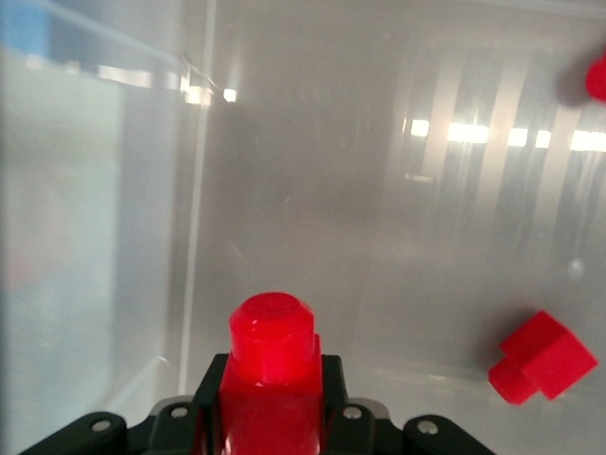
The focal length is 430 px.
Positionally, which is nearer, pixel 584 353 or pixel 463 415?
pixel 584 353

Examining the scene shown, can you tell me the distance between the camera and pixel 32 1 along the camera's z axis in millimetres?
243

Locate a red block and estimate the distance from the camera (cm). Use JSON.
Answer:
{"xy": [272, 408], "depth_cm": 12.6}

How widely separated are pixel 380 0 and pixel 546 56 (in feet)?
0.333

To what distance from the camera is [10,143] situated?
259 millimetres

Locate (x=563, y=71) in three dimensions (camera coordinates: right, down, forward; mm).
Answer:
(151, -91, 249)

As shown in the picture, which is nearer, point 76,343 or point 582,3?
point 582,3

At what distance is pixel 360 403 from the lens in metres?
0.125

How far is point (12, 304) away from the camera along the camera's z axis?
278mm

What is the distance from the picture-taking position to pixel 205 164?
262 millimetres

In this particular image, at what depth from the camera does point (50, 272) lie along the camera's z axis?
0.897 ft

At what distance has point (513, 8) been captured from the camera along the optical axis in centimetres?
24.2

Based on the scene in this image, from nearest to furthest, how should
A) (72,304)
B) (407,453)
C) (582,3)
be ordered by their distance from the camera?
(407,453) → (582,3) → (72,304)

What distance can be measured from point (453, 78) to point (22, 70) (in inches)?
9.89

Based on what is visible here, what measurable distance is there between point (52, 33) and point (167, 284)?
16.1 cm

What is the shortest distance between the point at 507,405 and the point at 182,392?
0.733 feet

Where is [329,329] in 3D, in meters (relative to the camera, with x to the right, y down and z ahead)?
(0.017, 0.066, 0.280)

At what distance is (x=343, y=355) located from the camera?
284 mm
